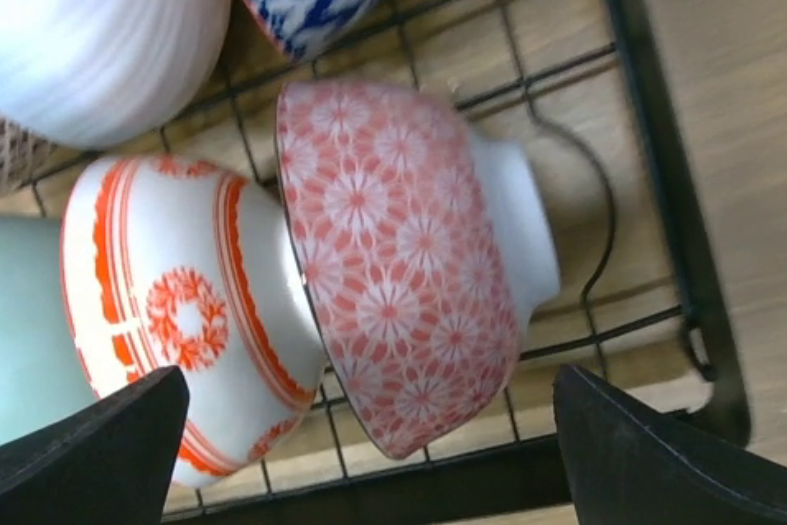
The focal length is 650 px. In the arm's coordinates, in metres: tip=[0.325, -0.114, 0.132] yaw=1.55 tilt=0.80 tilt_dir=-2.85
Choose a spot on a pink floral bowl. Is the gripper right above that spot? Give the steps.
Pink floral bowl: at (404, 267)
Spot straight below the gripper: (366, 380)
Error right in the picture ≈ 0.008 m
Error up in the picture ≈ 0.026 m
Picture right, in the arm's axes = (cos(yaw), sin(yaw)) = (cos(1.55), sin(1.55)) = (0.021, 1.000)
Picture up, in the arm's axes = (-sin(yaw), cos(yaw)) = (-1.000, 0.021)
Move = error right * picture right + error up * picture up = 0.008 * (0.021, 1.000) + 0.026 * (-1.000, 0.021) = (-0.026, 0.009) m
Goal = tip + move = (0.325, -0.114) + (-0.026, 0.009) = (0.299, -0.105) m
Length of the move = sqrt((-0.026)^2 + 0.009^2) = 0.028 m
Lined up (within 0.02 m)? 0.028 >= 0.02, so no
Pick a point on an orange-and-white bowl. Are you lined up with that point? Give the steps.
Orange-and-white bowl: at (200, 308)
Spot straight below the gripper: (366, 380)
Error right in the picture ≈ -0.050 m
Error up in the picture ≈ 0.014 m
Picture right, in the arm's axes = (cos(yaw), sin(yaw)) = (cos(1.55), sin(1.55)) = (0.021, 1.000)
Picture up, in the arm's axes = (-sin(yaw), cos(yaw)) = (-1.000, 0.021)
Move = error right * picture right + error up * picture up = -0.050 * (0.021, 1.000) + 0.014 * (-1.000, 0.021) = (-0.015, -0.050) m
Goal = tip + move = (0.325, -0.114) + (-0.015, -0.050) = (0.310, -0.164) m
Length of the move = sqrt((-0.015)^2 + (-0.050)^2) = 0.052 m
Lined up (within 0.02 m)? 0.052 >= 0.02, so no
